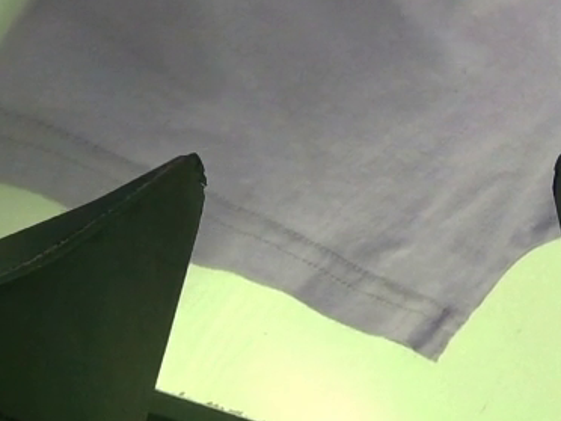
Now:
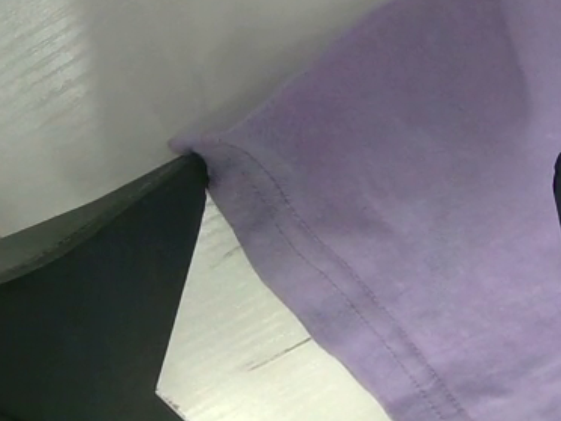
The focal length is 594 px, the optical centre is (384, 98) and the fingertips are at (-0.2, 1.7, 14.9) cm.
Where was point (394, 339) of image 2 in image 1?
[269, 232]
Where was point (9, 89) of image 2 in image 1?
out of view
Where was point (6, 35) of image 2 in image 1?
out of view
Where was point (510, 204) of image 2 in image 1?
[316, 67]
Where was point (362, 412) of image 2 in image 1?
[274, 308]
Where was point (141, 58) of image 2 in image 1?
out of view
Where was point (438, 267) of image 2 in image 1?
[275, 152]
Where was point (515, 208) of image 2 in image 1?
[323, 70]
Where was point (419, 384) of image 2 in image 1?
[316, 263]
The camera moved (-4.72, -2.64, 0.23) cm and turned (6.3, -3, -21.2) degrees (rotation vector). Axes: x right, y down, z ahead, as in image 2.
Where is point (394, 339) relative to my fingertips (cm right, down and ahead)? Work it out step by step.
In image 1: (269, 232)
Lens distortion: small
With the camera's turn undone = (269, 232) rotated by (-6.3, 3, 21.2) degrees = (244, 253)
Shift in x = 244 − 394 = -150 px
Pixels from centre = 244 − 384 = -140 px
Depth = (focal length × move right − pixels from centre × move ahead) / shift = (594 × (-4.72) − (-140) × 0.23) / (-150) = (-2803.68 − (-32.2)) / (-150) = -2771.48 / (-150) = 18.5 cm
Right of the camera = (x − centre x) × depth / focal length = (394 − 384) × 18.5 / 594 = 0.3 cm
Down from the camera = (y − centre y) × depth / focal length = (339 − 98) × 18.5 / 594 = 7.5 cm
From the fingertips = (right, down, depth) − fingertips = (0.3, 7.5, 18.5) − (-0.2, 1.7, 14.9) = (0.5, 5.8, 3.6) cm
Between the fingers? no
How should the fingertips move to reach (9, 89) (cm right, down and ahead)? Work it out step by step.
In image 1: out of view, so can't triangulate
Estimated depth ≈ 13.4 cm
Right of the camera = (x − centre x) × depth / focal length = (9 − 384) × 13.4 / 594 = -8.5 cm
Down from the camera = (y − centre y) × depth / focal length = (89 − 98) × 13.4 / 594 = -0.2 cm
From the fingertips = (right, down, depth) − fingertips = (-8.5, -0.2, 13.4) − (-0.2, 1.7, 14.9) = (-8.3, -1.9, -1.5) cm
Between the fingers? no
